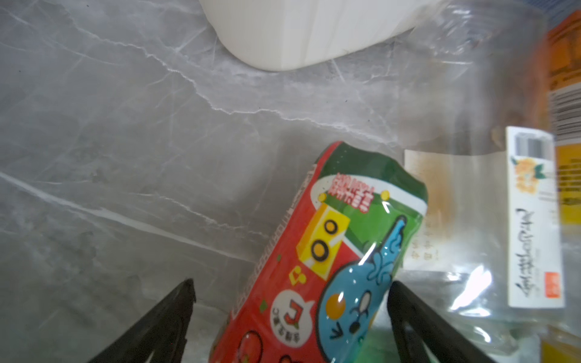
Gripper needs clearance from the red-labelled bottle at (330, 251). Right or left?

left

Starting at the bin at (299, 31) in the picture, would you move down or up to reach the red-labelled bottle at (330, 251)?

down

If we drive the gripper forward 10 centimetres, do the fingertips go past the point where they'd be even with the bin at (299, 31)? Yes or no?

yes

